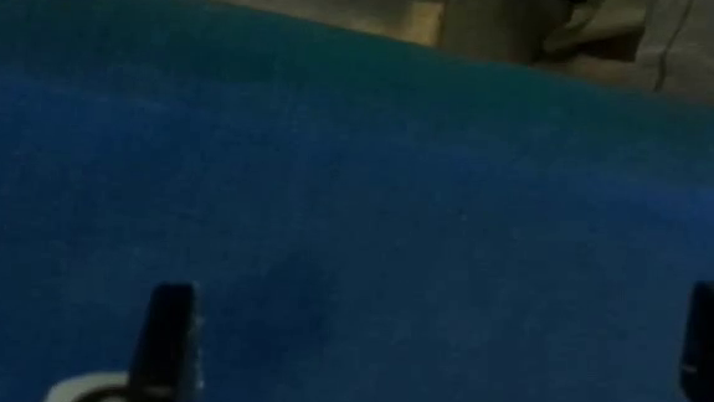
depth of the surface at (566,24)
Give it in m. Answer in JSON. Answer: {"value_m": 1.132}
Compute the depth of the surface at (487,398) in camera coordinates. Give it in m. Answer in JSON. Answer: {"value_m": 0.241}
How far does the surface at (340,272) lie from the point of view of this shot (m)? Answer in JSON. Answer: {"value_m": 0.223}
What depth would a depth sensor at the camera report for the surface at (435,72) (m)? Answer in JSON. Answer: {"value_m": 0.230}
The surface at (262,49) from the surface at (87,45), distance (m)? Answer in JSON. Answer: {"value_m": 0.040}
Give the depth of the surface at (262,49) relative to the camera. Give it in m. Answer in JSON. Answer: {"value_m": 0.211}
